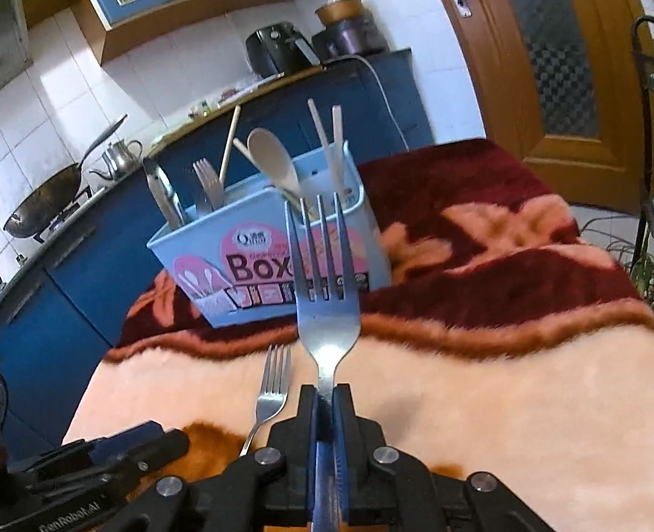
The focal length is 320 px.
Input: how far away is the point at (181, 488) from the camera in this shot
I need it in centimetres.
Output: 5.7 cm.
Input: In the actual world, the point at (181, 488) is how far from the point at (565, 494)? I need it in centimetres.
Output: 15.2 cm.
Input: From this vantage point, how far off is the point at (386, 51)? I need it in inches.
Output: 49.2 in.
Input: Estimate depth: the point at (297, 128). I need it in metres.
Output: 0.978 m.
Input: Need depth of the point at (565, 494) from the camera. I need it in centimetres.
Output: 8.4 cm.
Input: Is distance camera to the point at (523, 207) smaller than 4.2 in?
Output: No.
